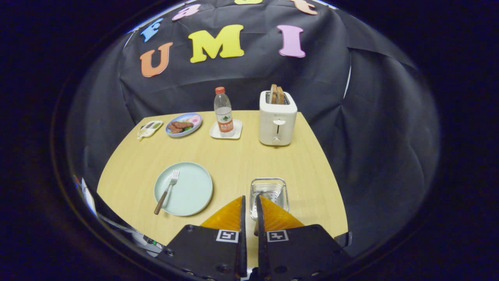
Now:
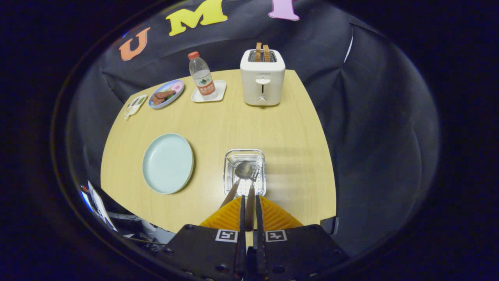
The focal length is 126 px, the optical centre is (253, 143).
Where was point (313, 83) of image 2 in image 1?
[317, 124]
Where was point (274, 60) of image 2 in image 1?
[287, 102]
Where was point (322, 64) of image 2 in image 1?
[324, 104]
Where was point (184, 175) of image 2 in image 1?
[202, 202]
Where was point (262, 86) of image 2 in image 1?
[278, 126]
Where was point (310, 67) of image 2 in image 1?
[314, 107]
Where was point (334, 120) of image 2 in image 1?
[337, 157]
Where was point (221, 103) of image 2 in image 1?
[238, 141]
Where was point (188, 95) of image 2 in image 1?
[206, 130]
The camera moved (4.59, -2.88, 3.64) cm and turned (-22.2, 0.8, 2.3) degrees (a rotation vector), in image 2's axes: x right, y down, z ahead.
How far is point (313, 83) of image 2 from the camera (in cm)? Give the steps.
Match in image 1: (317, 124)
Lens distortion: too large to triangulate
Estimated depth ≈ 67.4 cm
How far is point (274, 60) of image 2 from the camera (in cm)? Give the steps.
Match in image 1: (287, 102)
Lens distortion: too large to triangulate
Estimated depth ≈ 28.7 cm
